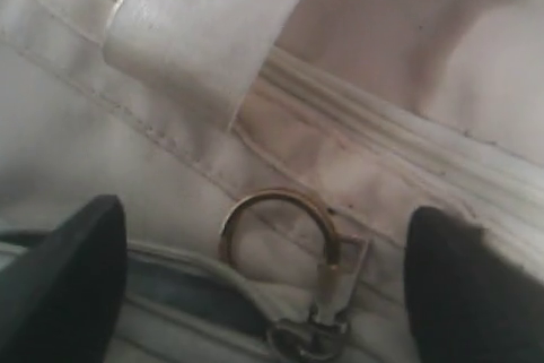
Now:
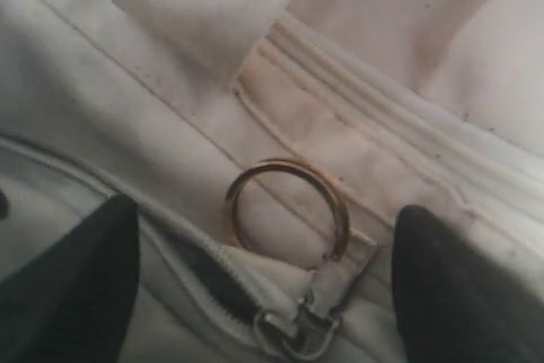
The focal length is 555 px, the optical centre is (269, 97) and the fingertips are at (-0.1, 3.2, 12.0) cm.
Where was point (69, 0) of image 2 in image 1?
[70, 65]
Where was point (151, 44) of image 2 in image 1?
[151, 97]
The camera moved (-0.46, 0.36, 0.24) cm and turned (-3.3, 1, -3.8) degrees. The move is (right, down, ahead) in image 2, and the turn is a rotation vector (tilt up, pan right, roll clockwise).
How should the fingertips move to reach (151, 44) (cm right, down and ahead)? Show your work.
Match in image 1: (151, 97)
Lens distortion: small, but the parallax is too slight for a reliable depth
Estimated depth ~ 12.9 cm
Right of the camera = (x - centre x) * depth / focal length = (151 - 269) * 12.9 / 555 = -2.7 cm
Down from the camera = (y - centre y) * depth / focal length = (44 - 97) * 12.9 / 555 = -1.2 cm
From the fingertips = (right, down, depth) - fingertips = (-2.7, -1.2, 12.9) - (-0.1, 3.2, 12.0) = (-2.6, -4.4, 0.9) cm
Between the fingers? no
